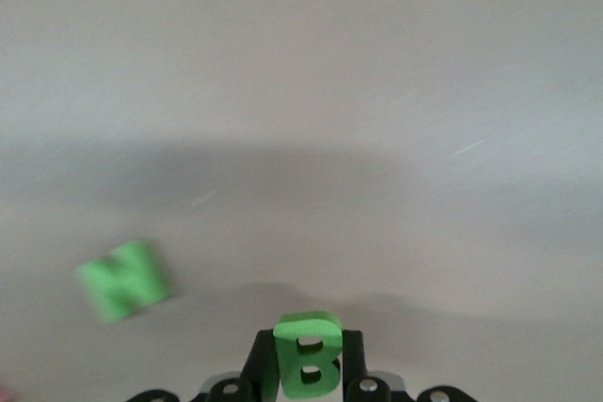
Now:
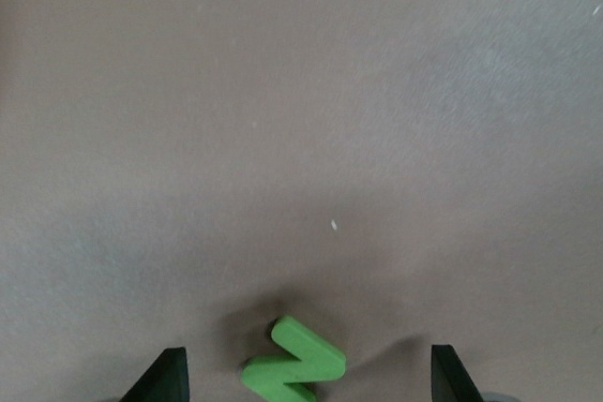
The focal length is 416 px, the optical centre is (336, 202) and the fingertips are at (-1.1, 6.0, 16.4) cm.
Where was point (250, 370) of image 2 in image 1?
[84, 267]
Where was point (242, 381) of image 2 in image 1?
[73, 272]
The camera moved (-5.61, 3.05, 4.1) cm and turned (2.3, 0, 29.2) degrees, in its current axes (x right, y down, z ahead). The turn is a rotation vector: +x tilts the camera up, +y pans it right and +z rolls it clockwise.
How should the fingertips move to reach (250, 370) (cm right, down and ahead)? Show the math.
Same point in image 1: (84, 267)
Lens distortion: small
Without the rotation = (84, 267) rotated by (-2.3, 0, -29.2) degrees = (149, 400)
Parallax in x = 149 - 250 = -101 px
Pixels from centre = 149 - 336 = -187 px
Depth = (focal length · move right - pixels from centre · move ahead) / parallax = (416 · (-5.61) - (-187) · 4.1) / (-101) = (-2333.76 - (-766.7)) / (-101) = -1567.06 / (-101) = 15.5 cm
Right of the camera = (x - centre x) · depth / focal length = (250 - 336) · 15.5 / 416 = -3.2 cm
Down from the camera = (y - centre y) · depth / focal length = (370 - 202) · 15.5 / 416 = 6.3 cm
From the fingertips = (right, down, depth) - fingertips = (-3.2, 6.3, 15.5) - (-1.1, 6.0, 16.4) = (-2.1, 0.3, -0.9) cm
Between the fingers? maybe
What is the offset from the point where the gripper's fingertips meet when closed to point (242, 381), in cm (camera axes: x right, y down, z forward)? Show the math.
Same point in image 1: (73, 272)
Lens distortion: small
Without the rotation = (73, 272) rotated by (-2.3, 0, -29.2) degrees = (142, 410)
Parallax in x = 142 - 242 = -100 px
Pixels from centre = 142 - 336 = -194 px
Depth = (focal length · move right - pixels from centre · move ahead) / parallax = (416 · (-5.61) - (-194) · 4.1) / (-100) = (-2333.76 - (-795.4)) / (-100) = -1538.36 / (-100) = 15.4 cm
Right of the camera = (x - centre x) · depth / focal length = (242 - 336) · 15.4 / 416 = -3.5 cm
Down from the camera = (y - centre y) · depth / focal length = (381 - 202) · 15.4 / 416 = 6.6 cm
From the fingertips = (right, down, depth) - fingertips = (-3.5, 6.6, 15.4) - (-1.1, 6.0, 16.4) = (-2.4, 0.6, -1.0) cm
Between the fingers? maybe
